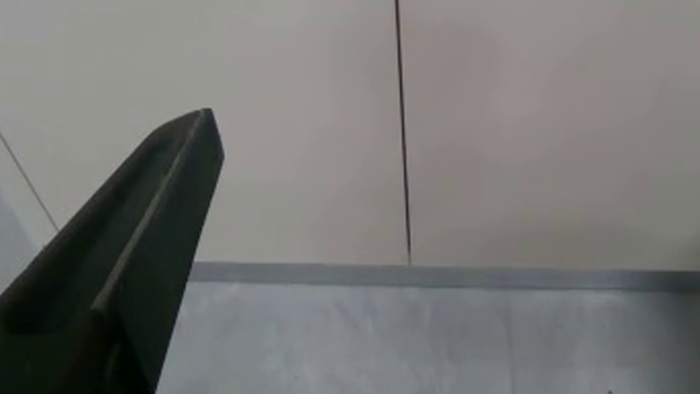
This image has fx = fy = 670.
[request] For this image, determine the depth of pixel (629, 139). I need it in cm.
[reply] 63.1
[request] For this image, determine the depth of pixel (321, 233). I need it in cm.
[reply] 78.5
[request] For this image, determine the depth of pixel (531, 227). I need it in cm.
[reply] 74.8
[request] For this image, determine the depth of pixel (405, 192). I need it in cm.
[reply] 72.0
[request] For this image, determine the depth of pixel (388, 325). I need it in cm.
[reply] 90.5
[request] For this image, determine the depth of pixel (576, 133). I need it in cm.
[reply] 63.1
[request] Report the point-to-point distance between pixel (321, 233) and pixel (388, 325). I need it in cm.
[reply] 19.6
